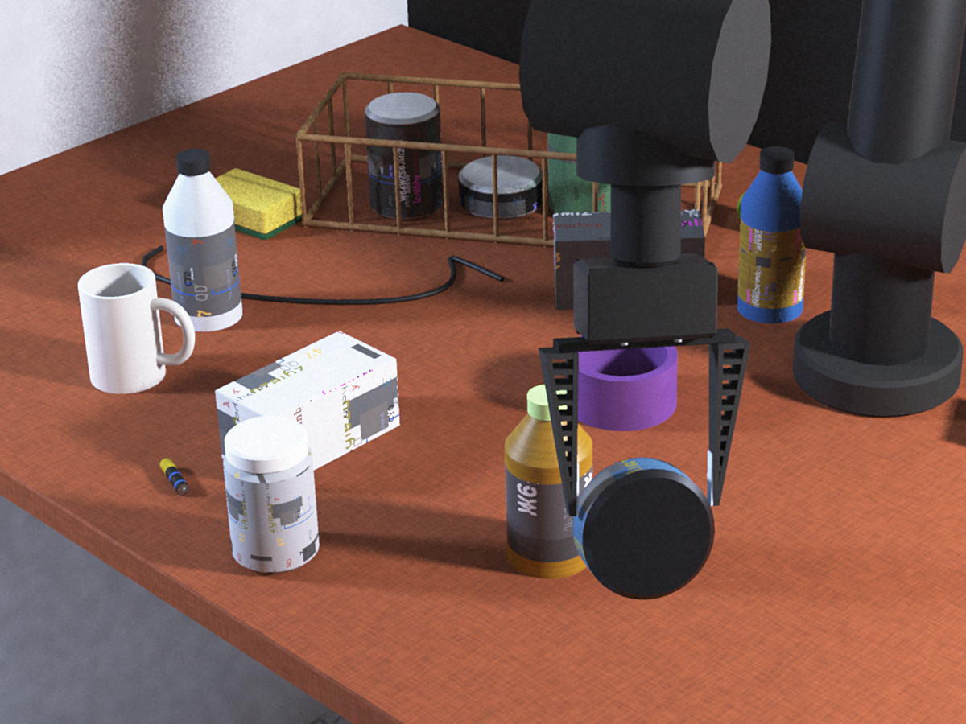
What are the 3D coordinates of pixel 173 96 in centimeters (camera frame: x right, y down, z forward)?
(-34.3, -29.4, 242.9)

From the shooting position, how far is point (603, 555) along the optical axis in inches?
53.18

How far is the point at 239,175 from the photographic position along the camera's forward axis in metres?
2.201

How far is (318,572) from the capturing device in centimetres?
165.6

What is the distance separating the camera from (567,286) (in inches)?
78.54

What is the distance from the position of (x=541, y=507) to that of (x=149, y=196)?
2.588 ft

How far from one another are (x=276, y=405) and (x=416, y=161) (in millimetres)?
472

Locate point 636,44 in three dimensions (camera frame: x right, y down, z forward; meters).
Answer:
(0.087, -0.181, 1.246)

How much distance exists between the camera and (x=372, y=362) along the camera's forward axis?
5.904 feet

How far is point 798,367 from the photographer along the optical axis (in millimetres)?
1866

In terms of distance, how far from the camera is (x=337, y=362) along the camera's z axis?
1.801 m

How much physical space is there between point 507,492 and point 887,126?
43.3 cm

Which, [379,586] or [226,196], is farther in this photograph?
[226,196]

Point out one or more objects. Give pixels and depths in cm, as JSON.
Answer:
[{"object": "bottle", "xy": [772, 242], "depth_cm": 193.4}, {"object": "box", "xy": [319, 396], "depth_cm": 175.5}]

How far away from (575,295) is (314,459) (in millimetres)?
491

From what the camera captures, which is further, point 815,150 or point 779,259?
point 779,259

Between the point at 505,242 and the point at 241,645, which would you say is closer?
the point at 241,645

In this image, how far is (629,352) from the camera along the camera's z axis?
6.164 feet
